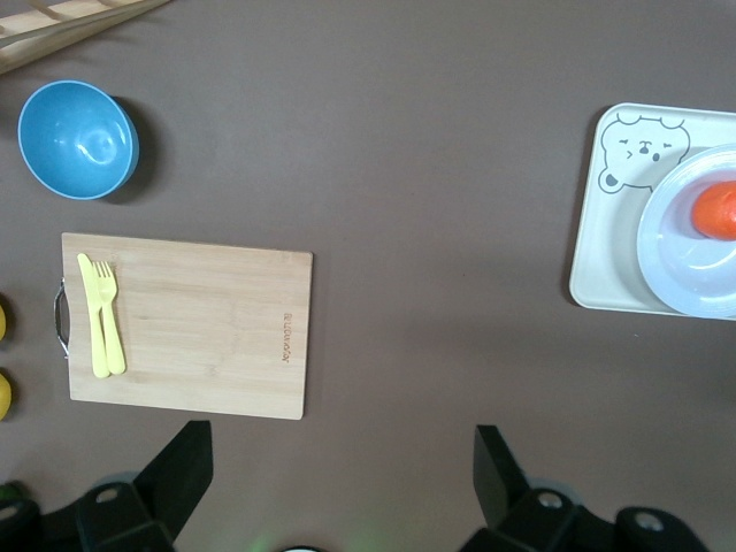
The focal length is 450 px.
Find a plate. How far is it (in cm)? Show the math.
Location: (688, 267)
Edge pixels: (686, 161), (686, 313)
Size in the image = 313 − 161 = 152 px
Real size ≈ 20.3 cm
Depth = focal length × real size ÷ size in the image = 450 × 20.3 ÷ 152 = 60.1 cm
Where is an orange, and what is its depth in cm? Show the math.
Location: (714, 209)
Edge pixels: (713, 185), (713, 237)
Size in the image = 237 − 185 = 52 px
Real size ≈ 6.5 cm
Depth = focal length × real size ÷ size in the image = 450 × 6.5 ÷ 52 = 56.2 cm
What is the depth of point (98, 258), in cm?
58.3
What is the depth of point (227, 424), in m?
0.64
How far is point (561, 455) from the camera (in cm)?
65.2
